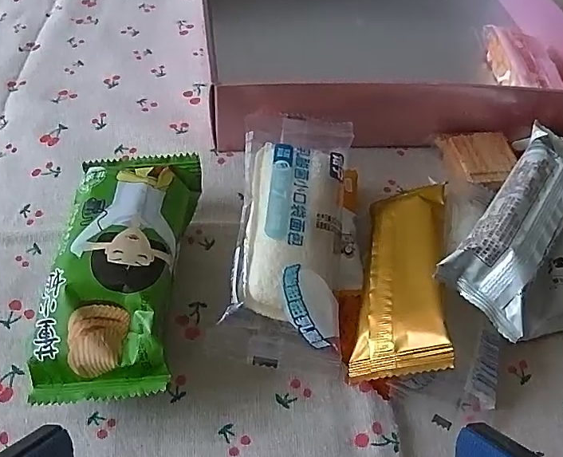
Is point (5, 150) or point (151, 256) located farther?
point (5, 150)

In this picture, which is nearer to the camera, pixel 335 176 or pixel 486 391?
pixel 486 391

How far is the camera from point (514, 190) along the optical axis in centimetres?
24.9

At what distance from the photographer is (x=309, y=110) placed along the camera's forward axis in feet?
0.978

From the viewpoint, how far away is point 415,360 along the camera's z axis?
212mm

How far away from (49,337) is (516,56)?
319 millimetres

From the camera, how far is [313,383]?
0.234 meters

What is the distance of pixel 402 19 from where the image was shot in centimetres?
41.6

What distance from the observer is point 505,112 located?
0.313m

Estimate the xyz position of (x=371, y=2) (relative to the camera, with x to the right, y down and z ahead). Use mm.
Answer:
(68, -173, 427)

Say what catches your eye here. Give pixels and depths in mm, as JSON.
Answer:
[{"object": "green chip pack", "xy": [114, 280], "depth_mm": 216}, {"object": "pink box", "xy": [417, 112], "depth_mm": 307}, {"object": "white bread packet", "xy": [293, 236], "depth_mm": 242}, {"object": "gold bar", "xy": [401, 284], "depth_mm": 233}]

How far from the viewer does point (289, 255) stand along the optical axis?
0.236m

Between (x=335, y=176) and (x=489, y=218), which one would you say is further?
(x=335, y=176)

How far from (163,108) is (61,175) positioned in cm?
7.2

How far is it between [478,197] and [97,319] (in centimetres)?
19.5

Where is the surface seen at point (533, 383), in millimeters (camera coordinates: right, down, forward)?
(113, 66, 240)

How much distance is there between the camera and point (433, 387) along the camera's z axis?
0.236m

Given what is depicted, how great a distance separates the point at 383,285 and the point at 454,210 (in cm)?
5.8
